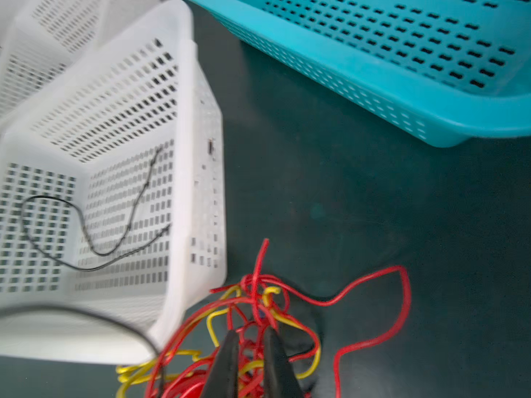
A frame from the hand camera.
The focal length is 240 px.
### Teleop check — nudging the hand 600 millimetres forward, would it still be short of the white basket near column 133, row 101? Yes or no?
No

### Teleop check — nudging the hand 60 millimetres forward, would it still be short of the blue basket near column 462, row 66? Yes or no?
Yes

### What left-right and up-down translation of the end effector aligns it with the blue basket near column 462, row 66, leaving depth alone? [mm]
Right: 166 millimetres, up: 93 millimetres

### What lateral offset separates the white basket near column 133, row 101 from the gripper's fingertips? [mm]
Left: 142 millimetres

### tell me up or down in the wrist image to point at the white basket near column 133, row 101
Up

